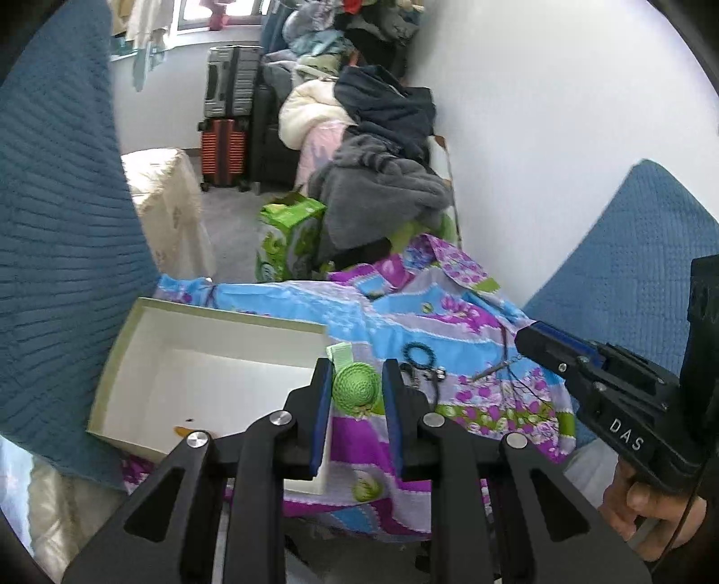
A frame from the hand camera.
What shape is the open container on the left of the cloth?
It is rectangular, with low sides.

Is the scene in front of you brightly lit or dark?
Brightly lit

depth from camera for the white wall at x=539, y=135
Approx. 50.4 centimeters.

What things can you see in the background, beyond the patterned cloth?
Suitcases, piled clothes, a green bag, a window

